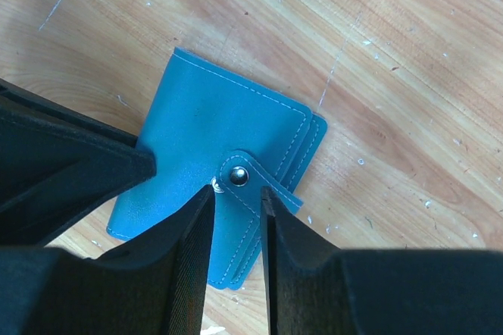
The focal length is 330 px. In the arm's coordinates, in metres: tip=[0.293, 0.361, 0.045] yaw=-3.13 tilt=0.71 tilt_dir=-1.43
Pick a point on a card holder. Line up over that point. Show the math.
Card holder: pixel (223, 126)
Spot straight below the gripper: (240, 188)
Offset right in the image ≈ -0.008 m
Offset up in the image ≈ 0.030 m
Image right, in the arm's axes = (cos(yaw), sin(yaw)) = (cos(-3.13), sin(-3.13)) = (-1.000, -0.012)
Image up, in the arm's axes = (-sin(yaw), cos(yaw)) = (0.012, -1.000)
Move = offset right × image right + offset up × image up = -0.008 × (-1.000, -0.012) + 0.030 × (0.012, -1.000) = (0.008, -0.030) m
Target = tip + move = (0.293, 0.361) + (0.008, -0.030) = (0.301, 0.331) m
Length of the move = √(0.008² + (-0.030)²) = 0.031 m
Lined up before moving (within 0.02 m)? 0.031 ≥ 0.02, so no
